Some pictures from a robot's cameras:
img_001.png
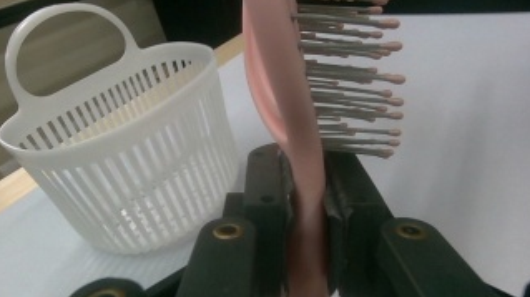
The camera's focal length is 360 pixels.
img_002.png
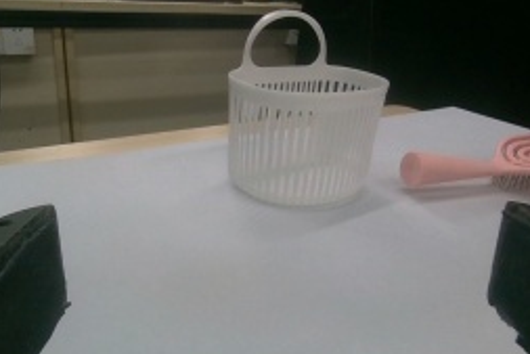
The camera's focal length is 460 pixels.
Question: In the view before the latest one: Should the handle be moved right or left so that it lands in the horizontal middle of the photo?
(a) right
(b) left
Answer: a

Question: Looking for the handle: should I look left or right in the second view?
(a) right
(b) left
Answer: a

